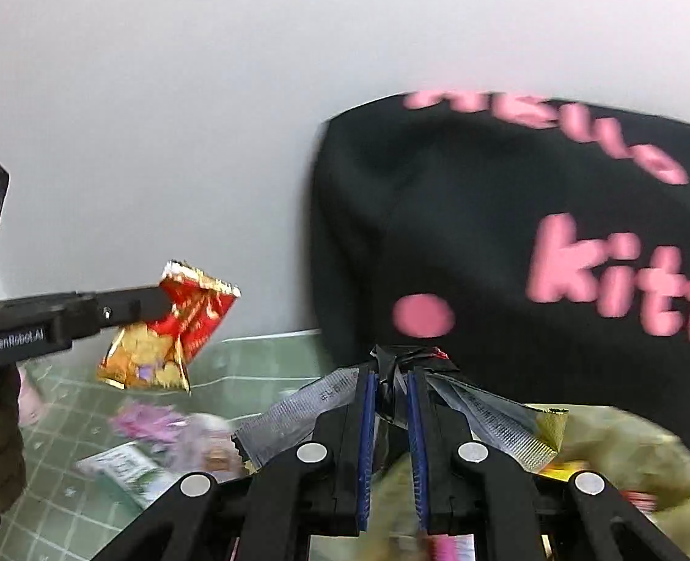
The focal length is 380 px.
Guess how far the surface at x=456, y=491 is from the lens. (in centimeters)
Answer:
About 6.5 centimeters.
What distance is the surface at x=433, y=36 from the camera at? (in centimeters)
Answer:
Maybe 26.4 centimeters.
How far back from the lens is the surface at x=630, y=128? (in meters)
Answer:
Roughly 0.261 meters.
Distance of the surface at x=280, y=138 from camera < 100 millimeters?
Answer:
no
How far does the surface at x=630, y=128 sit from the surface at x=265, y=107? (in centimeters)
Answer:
That's roughly 34.1 centimeters.
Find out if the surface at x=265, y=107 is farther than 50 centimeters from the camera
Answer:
no
